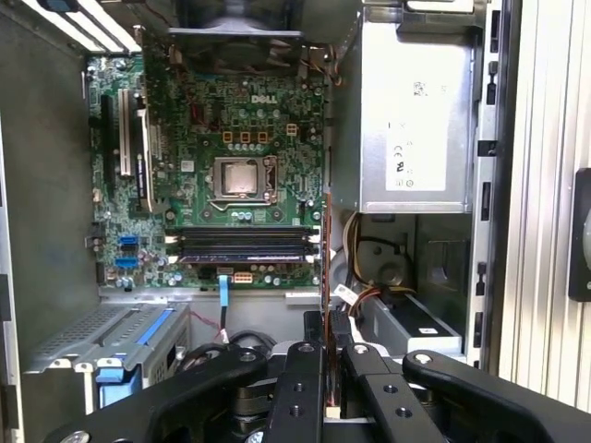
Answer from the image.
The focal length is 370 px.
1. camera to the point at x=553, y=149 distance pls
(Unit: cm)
Close to 42.6cm.
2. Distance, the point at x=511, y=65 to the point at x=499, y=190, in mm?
Roughly 82mm.
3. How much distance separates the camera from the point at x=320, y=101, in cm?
Approximately 38.6cm.
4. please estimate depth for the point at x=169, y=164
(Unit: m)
The depth is 0.357m.
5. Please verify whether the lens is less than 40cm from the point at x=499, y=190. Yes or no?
Yes
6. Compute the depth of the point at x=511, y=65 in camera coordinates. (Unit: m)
The point at x=511, y=65 sits about 0.237m away.
